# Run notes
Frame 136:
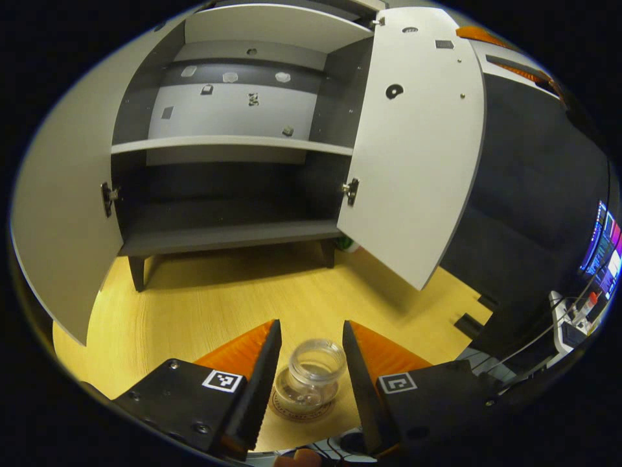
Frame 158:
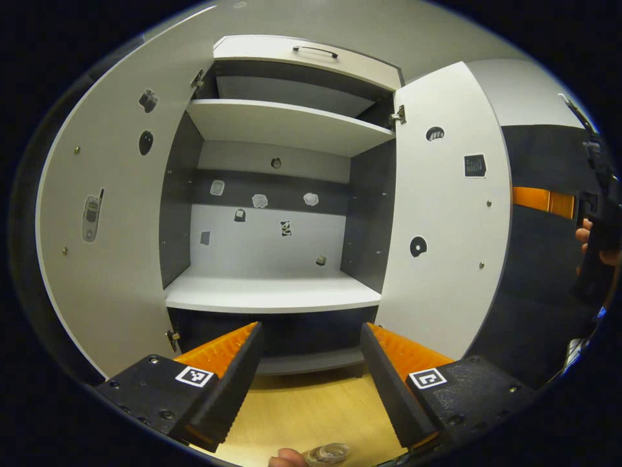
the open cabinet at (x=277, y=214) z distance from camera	0.60 m
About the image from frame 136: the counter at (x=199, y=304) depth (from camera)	0.32 m
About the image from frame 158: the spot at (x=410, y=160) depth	0.36 m
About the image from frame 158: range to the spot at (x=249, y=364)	0.10 m
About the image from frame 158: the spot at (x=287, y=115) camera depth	0.38 m
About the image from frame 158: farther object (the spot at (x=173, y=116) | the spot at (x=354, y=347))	the spot at (x=354, y=347)
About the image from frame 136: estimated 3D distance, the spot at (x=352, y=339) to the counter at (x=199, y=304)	0.31 m
